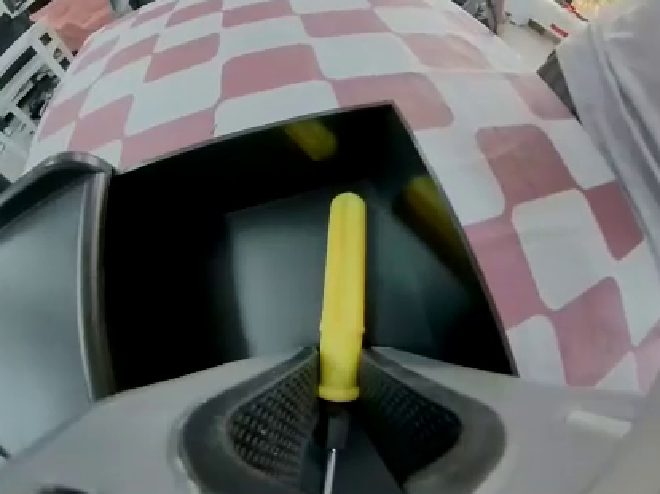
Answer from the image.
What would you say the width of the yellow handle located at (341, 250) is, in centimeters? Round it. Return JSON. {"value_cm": 2}
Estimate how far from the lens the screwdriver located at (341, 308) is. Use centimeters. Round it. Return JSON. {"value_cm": 10}
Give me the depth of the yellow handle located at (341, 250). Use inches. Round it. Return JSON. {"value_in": 4}
